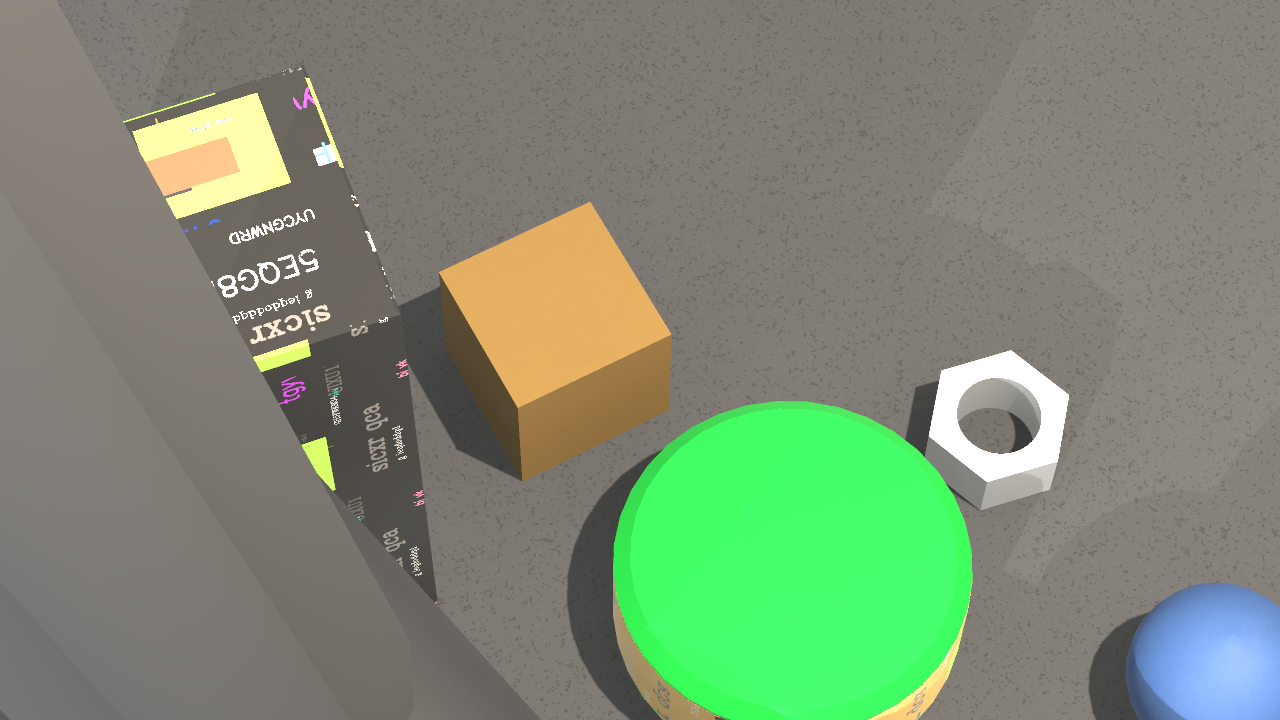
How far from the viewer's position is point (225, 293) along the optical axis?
65.3 cm

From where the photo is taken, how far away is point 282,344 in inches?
25.53

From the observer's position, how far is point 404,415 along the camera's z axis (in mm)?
692

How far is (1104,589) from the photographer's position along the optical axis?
80.2cm

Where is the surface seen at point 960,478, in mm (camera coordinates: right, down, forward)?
(79, 29, 806)

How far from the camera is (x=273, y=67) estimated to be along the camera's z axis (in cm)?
86.9

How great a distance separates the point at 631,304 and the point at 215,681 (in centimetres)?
29.3

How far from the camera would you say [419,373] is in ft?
2.71

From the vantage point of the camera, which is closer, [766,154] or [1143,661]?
[1143,661]

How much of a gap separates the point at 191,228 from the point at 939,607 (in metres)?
0.21

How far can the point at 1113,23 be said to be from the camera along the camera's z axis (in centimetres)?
87.7

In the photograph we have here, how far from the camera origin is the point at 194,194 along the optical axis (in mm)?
664

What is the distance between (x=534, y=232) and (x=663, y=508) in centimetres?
7.8

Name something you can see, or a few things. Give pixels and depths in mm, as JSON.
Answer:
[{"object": "can", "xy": [790, 570], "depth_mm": 766}]

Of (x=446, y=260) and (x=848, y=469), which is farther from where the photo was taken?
(x=446, y=260)

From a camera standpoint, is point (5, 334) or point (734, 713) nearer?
point (5, 334)

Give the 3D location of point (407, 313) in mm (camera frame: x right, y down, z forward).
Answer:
(-60, -12, 835)

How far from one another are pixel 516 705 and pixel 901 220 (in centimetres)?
25.7
